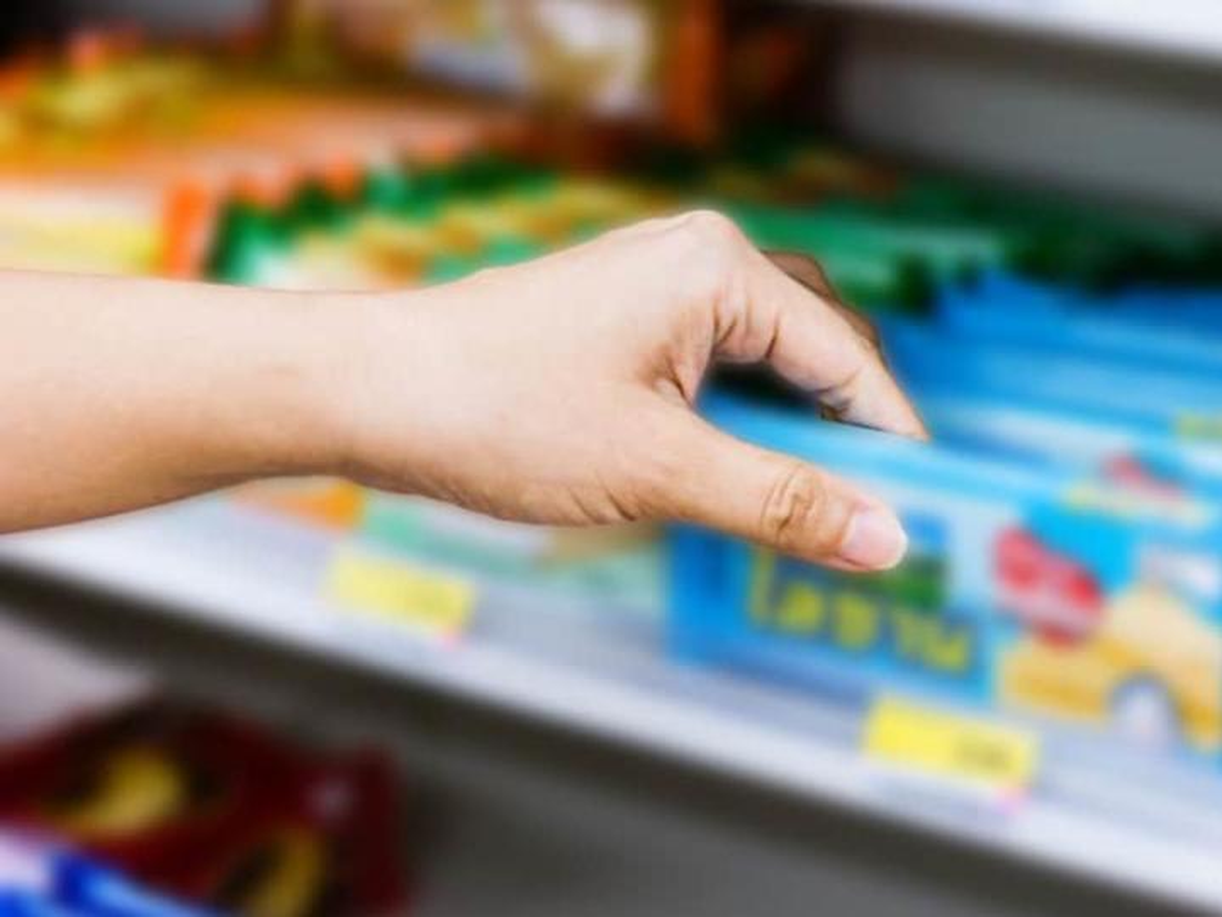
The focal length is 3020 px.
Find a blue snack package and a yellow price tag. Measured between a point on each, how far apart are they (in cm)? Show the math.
Blue snack package: pixel (1000, 595), depth ≈ 77.3 cm
Yellow price tag: pixel (951, 746), depth ≈ 78.7 cm
Difference in the image plane ≈ 4.2 cm
Depth difference = 78.7 - 77.3 = 1.4 cm
Straight-line distance = √(difference in the image plane² + depth difference²) = √(4.2² + 1.4²) = 4.4 cm
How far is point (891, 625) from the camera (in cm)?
80.1
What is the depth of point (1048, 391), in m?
0.830
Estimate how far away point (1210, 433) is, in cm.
79.7
